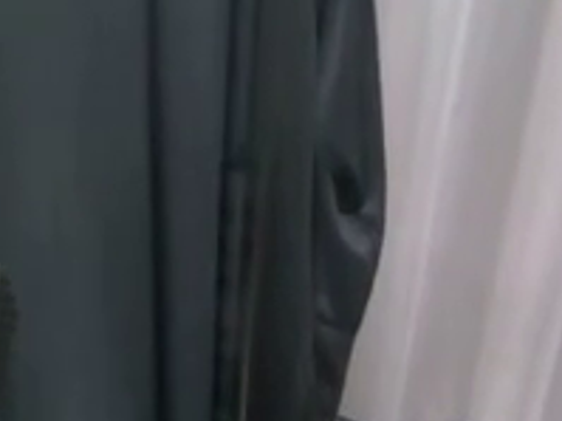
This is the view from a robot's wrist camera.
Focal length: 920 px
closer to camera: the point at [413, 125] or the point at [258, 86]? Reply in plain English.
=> Looks like the point at [258, 86].
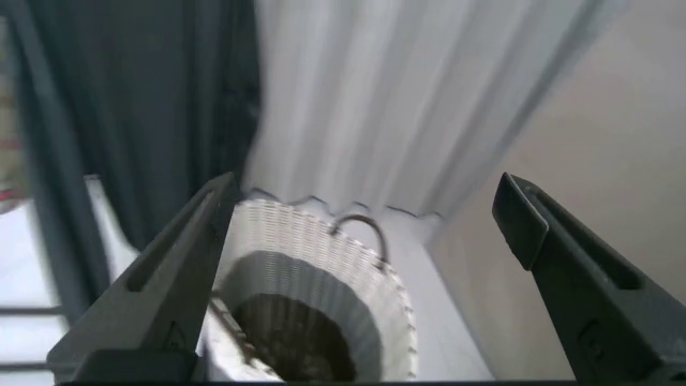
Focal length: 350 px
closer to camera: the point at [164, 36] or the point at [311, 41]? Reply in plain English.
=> Looks like the point at [164, 36].
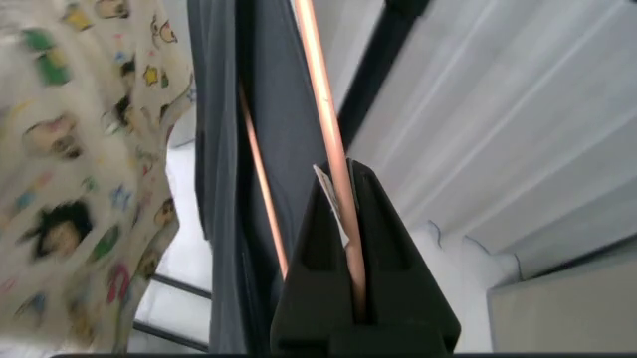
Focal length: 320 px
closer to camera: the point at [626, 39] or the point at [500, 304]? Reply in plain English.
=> Looks like the point at [626, 39].
